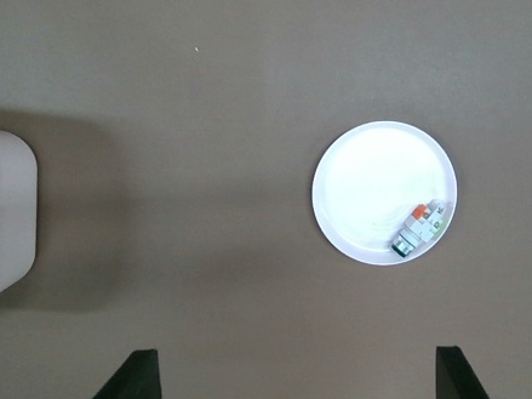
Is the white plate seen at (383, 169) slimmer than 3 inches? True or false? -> False
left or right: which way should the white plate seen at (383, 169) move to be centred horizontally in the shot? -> Left
